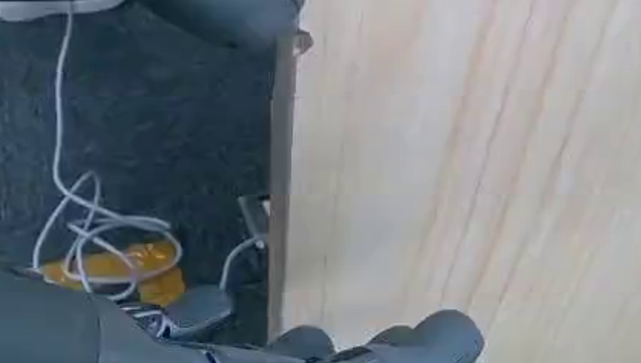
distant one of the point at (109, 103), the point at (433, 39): The point at (109, 103).
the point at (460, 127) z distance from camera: 17.6 cm.
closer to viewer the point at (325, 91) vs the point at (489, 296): The point at (325, 91).
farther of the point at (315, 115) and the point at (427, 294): The point at (427, 294).
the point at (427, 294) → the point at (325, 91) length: 10.1 cm.
